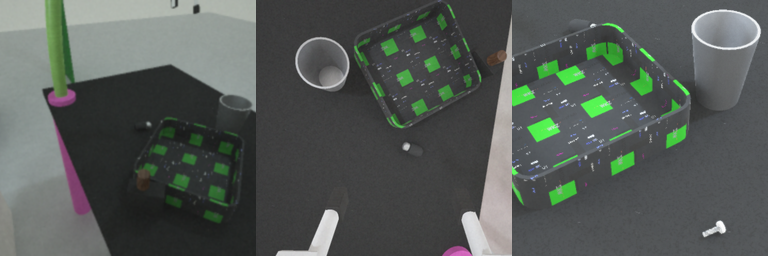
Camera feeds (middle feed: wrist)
Along the viewing direction, how far away is the cup near x=323, y=63 (metres)? Leave out the unit.
=> 0.378
In terms of distance to the camera, which is greater: the spot at x=387, y=234 or the cylinder near x=496, y=57?
=> spot at x=387, y=234
The box near x=481, y=60 from the bin near x=417, y=63, distance (metres)? Leave out the unit.
=> 0.138
Find the distance between the bin near x=417, y=63 and the camera. (Unit: metres) Leave out the unit.
=> 0.424
Measure the spot at x=394, y=173 to the cylinder near x=496, y=57, straight line. (Unit: metres) Leave out the unit.
=> 0.322
The spot at x=510, y=56 vs the plug near x=413, y=149, which is nearer the lens?
=> plug near x=413, y=149
